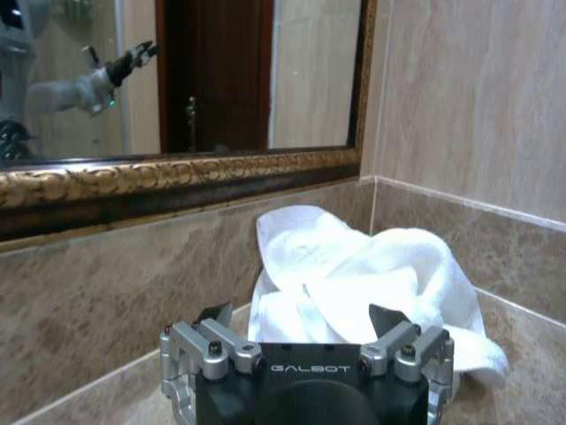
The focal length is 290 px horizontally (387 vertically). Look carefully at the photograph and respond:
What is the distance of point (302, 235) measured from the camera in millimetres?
417

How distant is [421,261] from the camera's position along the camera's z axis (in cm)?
32.6

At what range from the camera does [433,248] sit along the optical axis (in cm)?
32.3

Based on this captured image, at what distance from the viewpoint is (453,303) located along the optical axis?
12.84 inches

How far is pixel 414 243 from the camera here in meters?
0.330

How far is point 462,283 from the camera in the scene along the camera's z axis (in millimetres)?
336

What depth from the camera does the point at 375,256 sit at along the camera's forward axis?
344 millimetres
